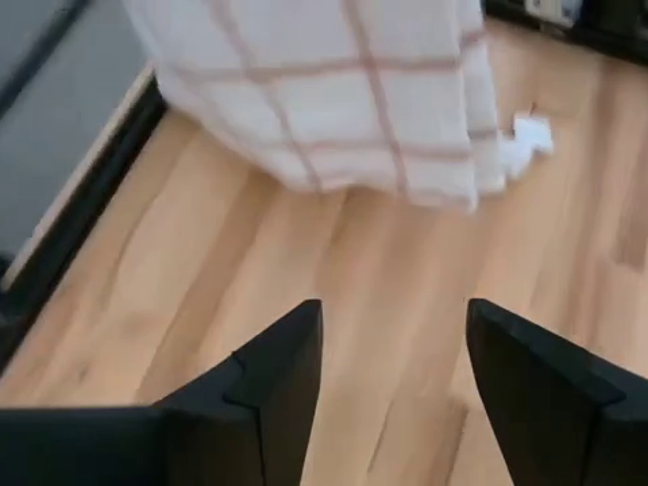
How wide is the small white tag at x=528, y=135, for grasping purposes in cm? 3.3
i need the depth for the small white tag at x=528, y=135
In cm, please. 39.0
